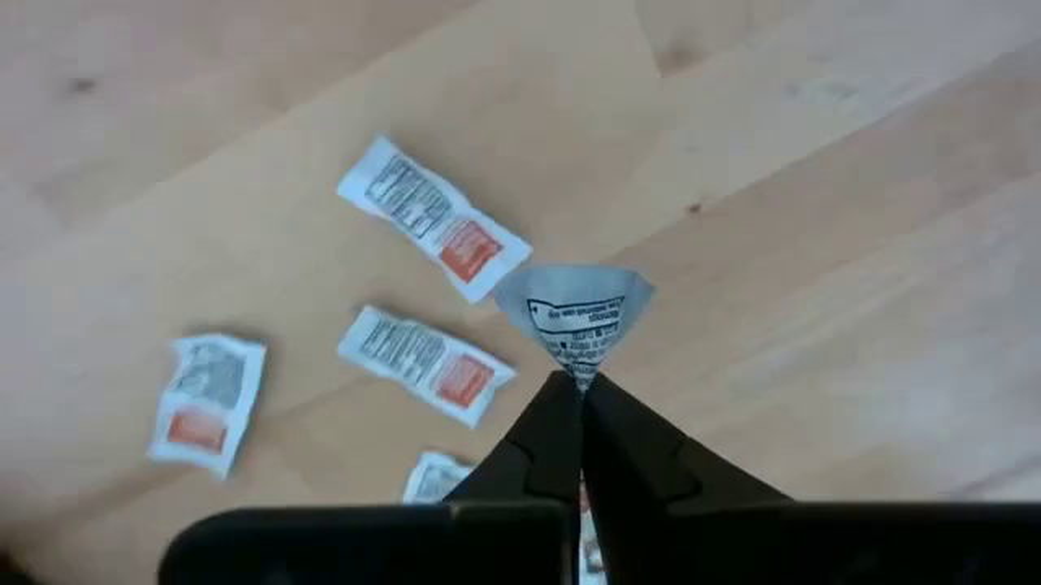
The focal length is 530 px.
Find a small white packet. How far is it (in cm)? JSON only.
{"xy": [452, 374], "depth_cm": 19.7}
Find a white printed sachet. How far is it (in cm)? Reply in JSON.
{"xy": [573, 306], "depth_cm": 10.5}
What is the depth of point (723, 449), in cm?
22.4
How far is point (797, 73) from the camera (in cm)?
17.0
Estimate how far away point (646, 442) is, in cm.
7.2
